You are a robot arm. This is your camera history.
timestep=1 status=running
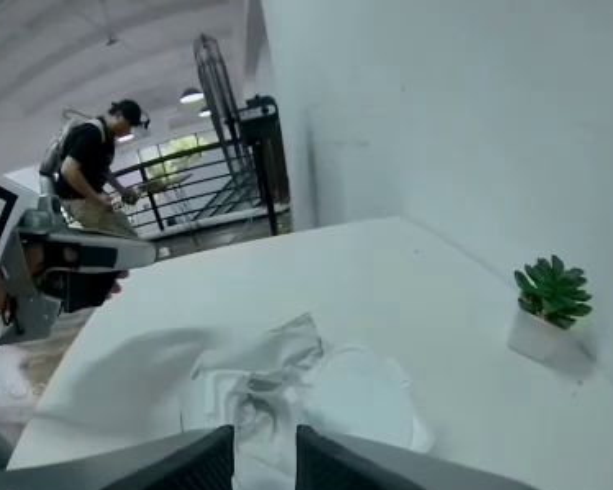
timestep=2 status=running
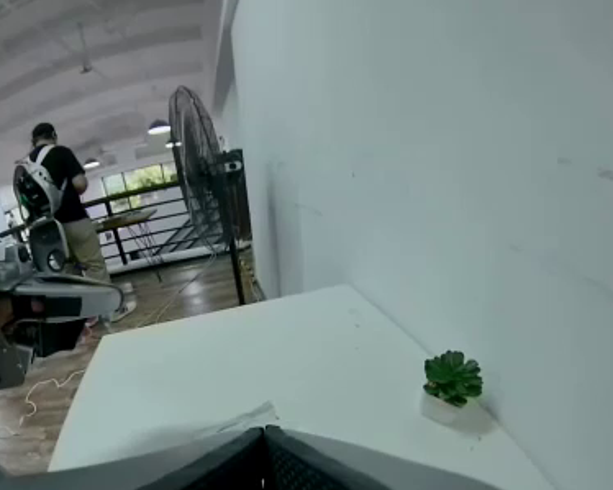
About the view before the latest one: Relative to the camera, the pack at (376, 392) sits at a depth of 11.9 cm.
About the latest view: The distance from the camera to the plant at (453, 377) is 23.5 cm.
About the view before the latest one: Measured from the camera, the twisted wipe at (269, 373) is 15.2 cm away.
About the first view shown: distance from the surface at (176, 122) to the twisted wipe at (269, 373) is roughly 491.6 cm
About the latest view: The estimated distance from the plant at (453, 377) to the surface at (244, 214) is 273.3 cm.
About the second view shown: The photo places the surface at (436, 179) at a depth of 34.6 cm.
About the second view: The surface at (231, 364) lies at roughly 34.4 cm from the camera.
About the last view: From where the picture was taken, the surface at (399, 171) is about 41.7 cm away.
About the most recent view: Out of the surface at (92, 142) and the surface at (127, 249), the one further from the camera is the surface at (92, 142).
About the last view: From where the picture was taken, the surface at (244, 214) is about 278.3 cm away.
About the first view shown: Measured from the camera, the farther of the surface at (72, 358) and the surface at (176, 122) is the surface at (176, 122).
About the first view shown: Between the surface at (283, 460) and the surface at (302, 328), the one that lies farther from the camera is the surface at (302, 328).
